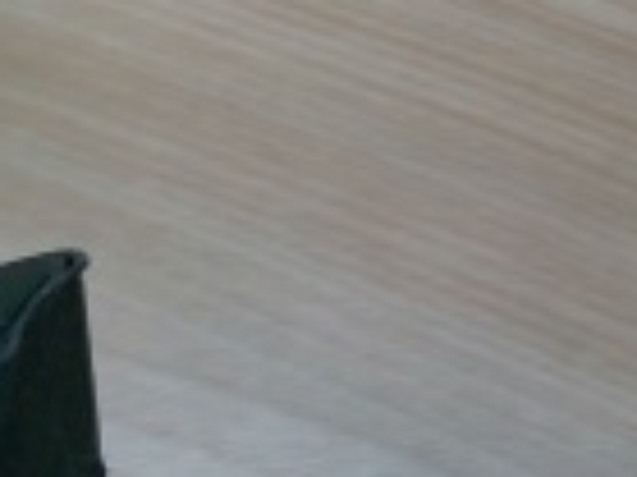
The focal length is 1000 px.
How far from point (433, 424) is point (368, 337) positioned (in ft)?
0.049

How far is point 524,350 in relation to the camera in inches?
5.14

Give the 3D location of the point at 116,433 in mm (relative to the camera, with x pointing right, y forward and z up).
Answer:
(-25, 130, -25)

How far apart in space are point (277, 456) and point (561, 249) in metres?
0.048

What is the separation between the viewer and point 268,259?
141 mm

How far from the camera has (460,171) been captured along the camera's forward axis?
0.478 ft

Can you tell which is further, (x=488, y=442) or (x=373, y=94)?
(x=373, y=94)

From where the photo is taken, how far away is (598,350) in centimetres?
13.0

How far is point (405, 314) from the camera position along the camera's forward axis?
0.135 m

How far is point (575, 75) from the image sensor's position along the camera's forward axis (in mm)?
153

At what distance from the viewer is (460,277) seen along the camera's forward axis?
13.7 cm

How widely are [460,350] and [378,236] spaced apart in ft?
0.069

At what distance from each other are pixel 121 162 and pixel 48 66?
0.023m

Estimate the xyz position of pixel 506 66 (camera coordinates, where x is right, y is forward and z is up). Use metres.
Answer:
(0.030, 0.155, 0.027)

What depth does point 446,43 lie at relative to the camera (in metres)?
0.158

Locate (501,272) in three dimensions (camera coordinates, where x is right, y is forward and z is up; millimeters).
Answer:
(26, 137, -5)

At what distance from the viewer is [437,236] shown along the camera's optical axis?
0.141 m

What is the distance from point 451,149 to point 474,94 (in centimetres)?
1.1

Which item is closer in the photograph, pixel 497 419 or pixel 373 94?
pixel 497 419

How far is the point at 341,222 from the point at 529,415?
38 millimetres
